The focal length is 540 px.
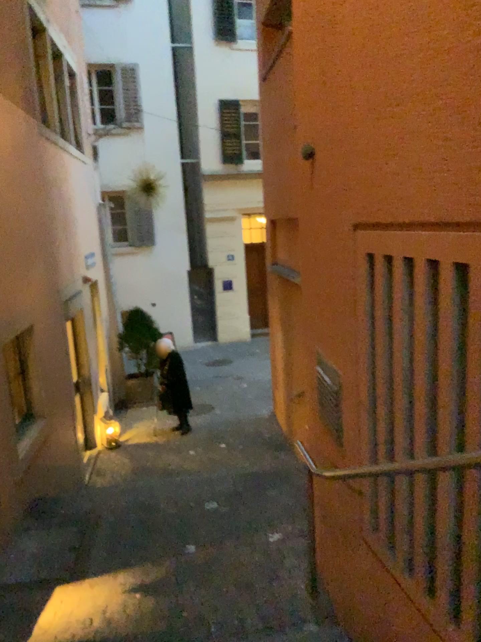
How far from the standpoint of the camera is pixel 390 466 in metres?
1.73

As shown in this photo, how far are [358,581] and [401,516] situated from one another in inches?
26.8

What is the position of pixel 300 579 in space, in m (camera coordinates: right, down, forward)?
(0.37, 1.60, 3.22)

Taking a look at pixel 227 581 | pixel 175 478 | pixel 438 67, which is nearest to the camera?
pixel 438 67

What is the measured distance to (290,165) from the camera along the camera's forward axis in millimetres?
3078

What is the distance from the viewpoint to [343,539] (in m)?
2.56

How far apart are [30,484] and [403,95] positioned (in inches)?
163

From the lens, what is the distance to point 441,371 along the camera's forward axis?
5.17 feet

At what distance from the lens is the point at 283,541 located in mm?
3643

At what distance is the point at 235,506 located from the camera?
417 cm

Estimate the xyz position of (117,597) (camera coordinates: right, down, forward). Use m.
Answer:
(-0.73, 1.69, 3.20)

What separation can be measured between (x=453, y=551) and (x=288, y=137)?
2.31 m

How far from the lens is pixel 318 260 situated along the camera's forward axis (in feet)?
8.32

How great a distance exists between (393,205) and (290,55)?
152 cm

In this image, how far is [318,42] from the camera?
2223mm

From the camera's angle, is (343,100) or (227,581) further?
(227,581)

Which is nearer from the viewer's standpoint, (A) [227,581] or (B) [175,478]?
(A) [227,581]

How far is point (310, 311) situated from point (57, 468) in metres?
3.18

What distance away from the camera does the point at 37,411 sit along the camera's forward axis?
491cm

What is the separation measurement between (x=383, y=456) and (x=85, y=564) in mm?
2460

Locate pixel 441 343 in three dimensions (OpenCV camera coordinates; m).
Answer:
(0.59, 0.09, 1.57)

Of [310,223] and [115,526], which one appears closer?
[310,223]

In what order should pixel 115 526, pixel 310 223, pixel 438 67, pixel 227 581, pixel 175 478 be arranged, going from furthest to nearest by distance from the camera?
pixel 175 478 > pixel 115 526 > pixel 227 581 > pixel 310 223 > pixel 438 67
